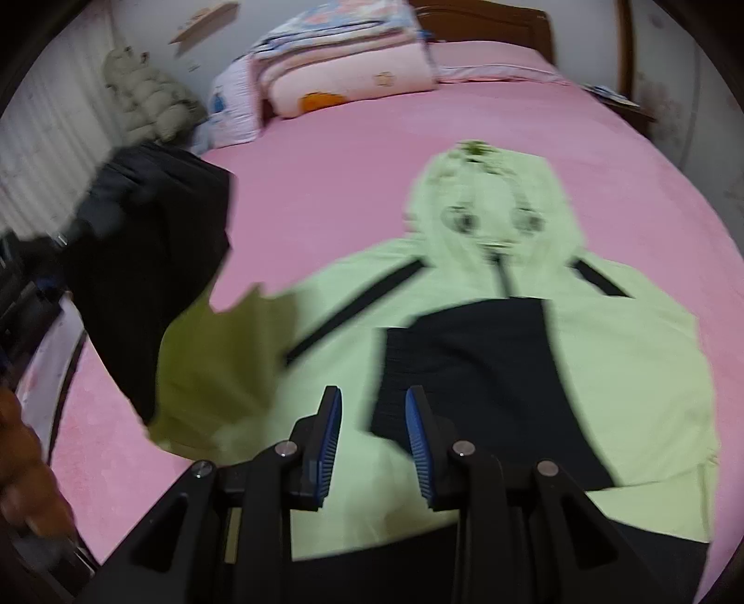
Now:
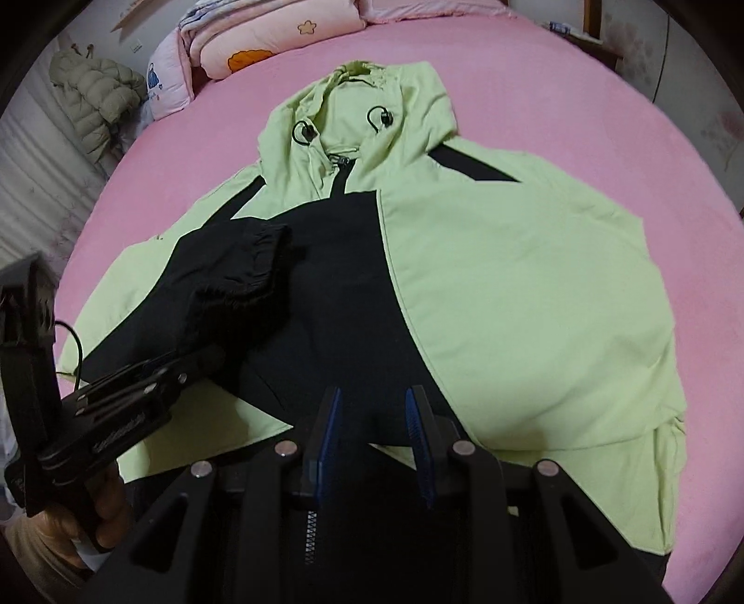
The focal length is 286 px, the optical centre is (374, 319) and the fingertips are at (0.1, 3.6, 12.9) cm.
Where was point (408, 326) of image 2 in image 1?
[574, 409]
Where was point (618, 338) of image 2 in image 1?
[687, 410]
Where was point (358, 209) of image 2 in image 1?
[534, 314]
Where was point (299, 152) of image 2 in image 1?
[458, 239]
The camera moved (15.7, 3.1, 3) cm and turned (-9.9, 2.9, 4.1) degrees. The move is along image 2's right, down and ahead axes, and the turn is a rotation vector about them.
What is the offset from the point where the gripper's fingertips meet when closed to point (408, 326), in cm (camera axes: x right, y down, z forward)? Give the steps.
In image 1: (574, 409)
Lens distortion: too large to triangulate
Estimated depth: about 18.4 cm
Right of the camera = (x - centre x) * depth / focal length = (408 - 374) * 18.4 / 286 = 2.2 cm
Down from the camera = (y - centre y) * depth / focal length = (326 - 319) * 18.4 / 286 = 0.5 cm
From the fingertips = (right, down, depth) - fingertips = (2.2, 0.5, 18.4) - (0.1, 3.6, 12.9) = (2.1, -3.1, 5.5) cm
Would closing now pinch that exact spot? no
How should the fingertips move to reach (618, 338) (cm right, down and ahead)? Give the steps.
In image 1: (687, 410)
Lens distortion: too large to triangulate
Estimated depth: about 14.9 cm
Right of the camera: about 17.5 cm
Down from the camera: about 1.4 cm
From the fingertips = (right, down, depth) - fingertips = (17.5, 1.4, 14.9) - (0.1, 3.6, 12.9) = (17.4, -2.2, 2.0) cm
Would closing now pinch that exact spot? no
